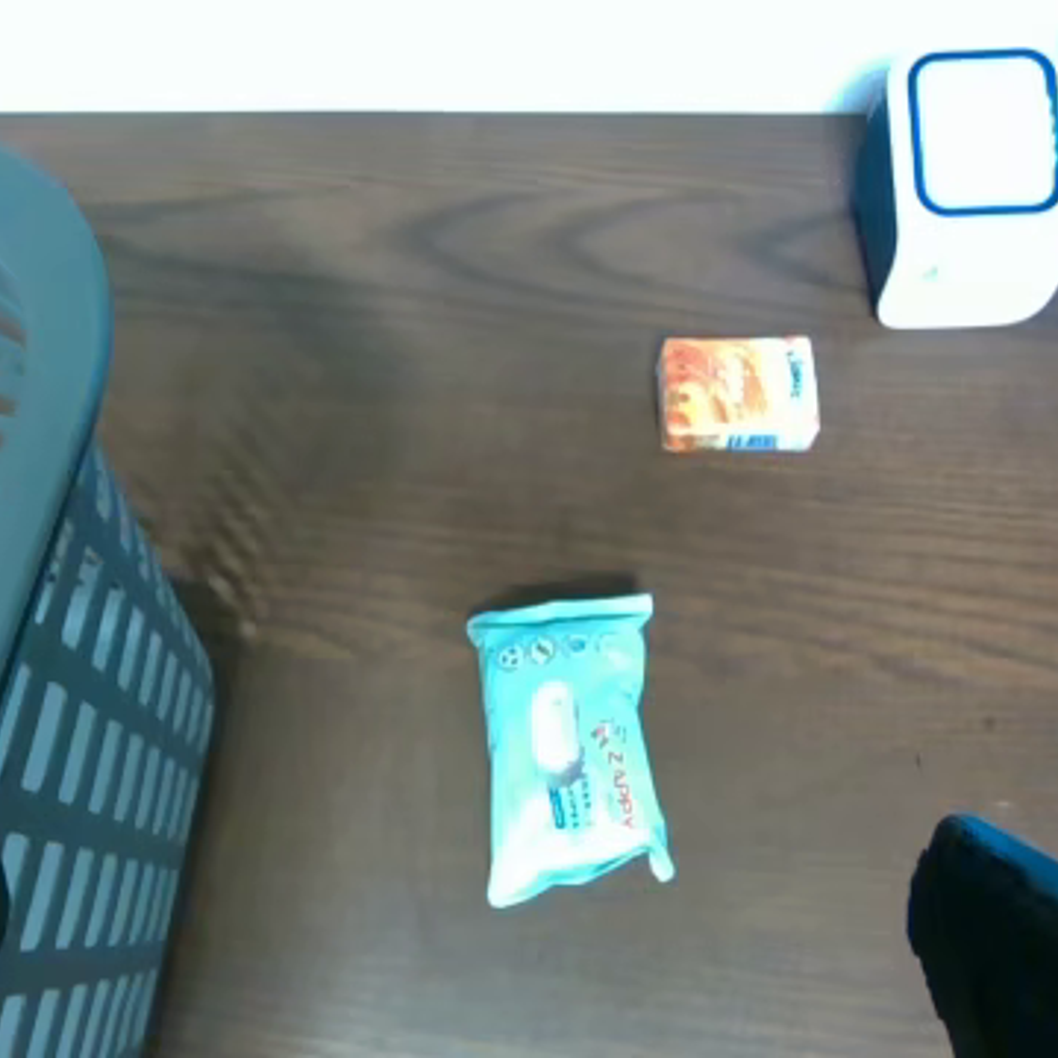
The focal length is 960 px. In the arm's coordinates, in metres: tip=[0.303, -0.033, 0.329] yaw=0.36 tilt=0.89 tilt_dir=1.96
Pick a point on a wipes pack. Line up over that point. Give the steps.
Wipes pack: pixel (577, 821)
Spot straight below the gripper: (473, 949)
Gap right in the picture ≈ 0.043 m
Gap up in the picture ≈ 0.048 m
Picture right, in the arm's axes = (cos(yaw), sin(yaw)) = (cos(0.36), sin(0.36)) = (0.936, 0.352)
Picture up, in the arm's axes = (-sin(yaw), cos(yaw)) = (-0.352, 0.936)
Move = gap right · picture right + gap up · picture up = 0.043 · (0.936, 0.352) + 0.048 · (-0.352, 0.936) = (0.023, 0.060) m
New position = tip + move = (0.303, -0.033) + (0.023, 0.060) = (0.326, 0.027) m
Distance to move = √(0.023² + 0.060²) = 0.064 m
Already lined up (within 0.02 m)? 0.064 ≥ 0.02, so no
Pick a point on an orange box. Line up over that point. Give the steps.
Orange box: pixel (733, 380)
Spot straight below the gripper: (473, 949)
Gap right in the picture ≈ 0.131 m
Gap up in the picture ≈ 0.260 m
Picture right, in the arm's axes = (cos(yaw), sin(yaw)) = (cos(0.36), sin(0.36)) = (0.936, 0.352)
Picture up, in the arm's axes = (-sin(yaw), cos(yaw)) = (-0.352, 0.936)
Move = gap right · picture right + gap up · picture up = 0.131 · (0.936, 0.352) + 0.260 · (-0.352, 0.936) = (0.031, 0.289) m
New position = tip + move = (0.303, -0.033) + (0.031, 0.289) = (0.334, 0.256) m
Distance to move = √(0.031² + 0.289²) = 0.291 m
Already lined up (within 0.02 m)? 0.291 ≥ 0.02, so no
